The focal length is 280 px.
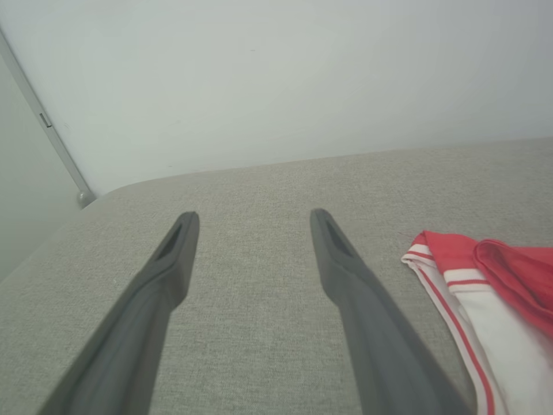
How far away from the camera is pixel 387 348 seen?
6.0 cm

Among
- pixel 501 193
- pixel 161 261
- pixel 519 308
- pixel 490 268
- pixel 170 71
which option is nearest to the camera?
pixel 161 261

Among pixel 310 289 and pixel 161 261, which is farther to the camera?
pixel 310 289

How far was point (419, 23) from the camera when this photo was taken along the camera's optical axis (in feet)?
1.640

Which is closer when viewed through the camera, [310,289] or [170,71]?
[310,289]

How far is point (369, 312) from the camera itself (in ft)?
0.221

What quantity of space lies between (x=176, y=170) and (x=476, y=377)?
2.385 ft

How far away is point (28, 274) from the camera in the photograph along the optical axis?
0.331 m

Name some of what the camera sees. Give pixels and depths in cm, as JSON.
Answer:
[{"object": "metal strip", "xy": [42, 117], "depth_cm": 68.4}]

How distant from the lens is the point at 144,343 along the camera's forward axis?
67 millimetres

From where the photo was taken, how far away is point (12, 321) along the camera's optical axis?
265 millimetres

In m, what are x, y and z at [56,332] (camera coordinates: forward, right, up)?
(0.242, -0.195, -0.112)

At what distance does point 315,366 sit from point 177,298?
13.8 cm

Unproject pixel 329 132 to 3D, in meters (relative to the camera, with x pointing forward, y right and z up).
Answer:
(0.636, 0.121, 0.170)

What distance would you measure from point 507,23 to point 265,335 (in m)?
0.659

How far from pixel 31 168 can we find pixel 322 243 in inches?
33.27

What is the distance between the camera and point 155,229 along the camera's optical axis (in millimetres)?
348

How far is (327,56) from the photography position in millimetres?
549
